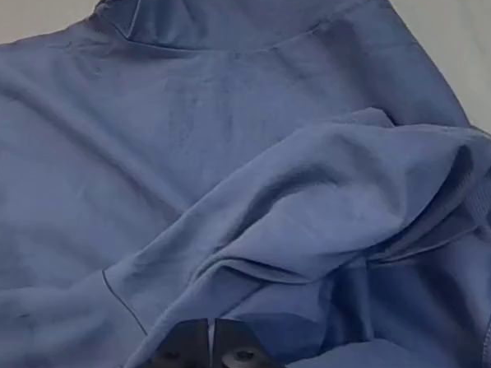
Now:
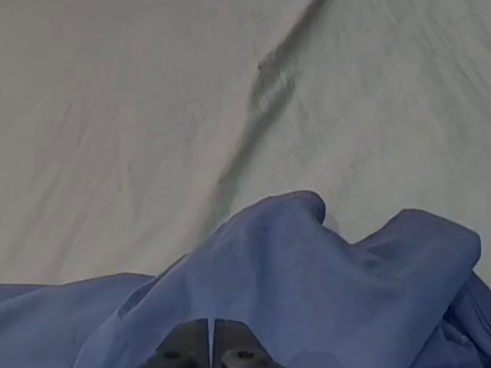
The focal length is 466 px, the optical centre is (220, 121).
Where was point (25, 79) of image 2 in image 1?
out of view
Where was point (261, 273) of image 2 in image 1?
out of view
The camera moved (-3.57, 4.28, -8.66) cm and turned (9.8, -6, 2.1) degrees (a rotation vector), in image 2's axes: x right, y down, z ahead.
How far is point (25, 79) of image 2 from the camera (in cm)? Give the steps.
Same point in image 1: out of view, so can't triangulate
Estimated depth: about 55.6 cm
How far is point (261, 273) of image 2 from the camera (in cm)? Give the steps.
Same point in image 1: out of view, so can't triangulate
Estimated depth: about 20.1 cm
